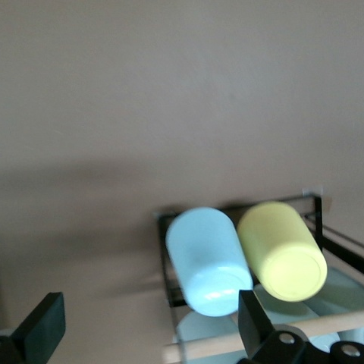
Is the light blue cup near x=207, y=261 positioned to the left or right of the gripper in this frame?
Right.
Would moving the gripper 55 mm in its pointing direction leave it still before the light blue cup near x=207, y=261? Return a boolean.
True
